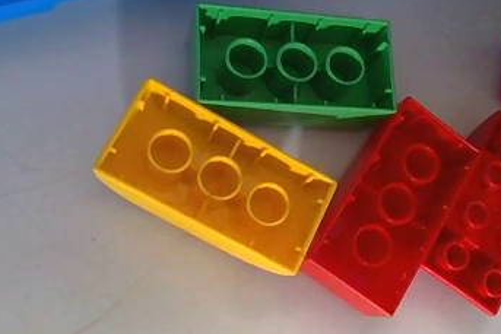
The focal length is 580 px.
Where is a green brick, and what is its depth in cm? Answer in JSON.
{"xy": [279, 67], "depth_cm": 17.5}
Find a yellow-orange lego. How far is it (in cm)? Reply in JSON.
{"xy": [176, 158], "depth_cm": 16.3}
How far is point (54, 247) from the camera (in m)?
0.170
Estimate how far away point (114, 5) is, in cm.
18.7
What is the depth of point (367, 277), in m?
0.171
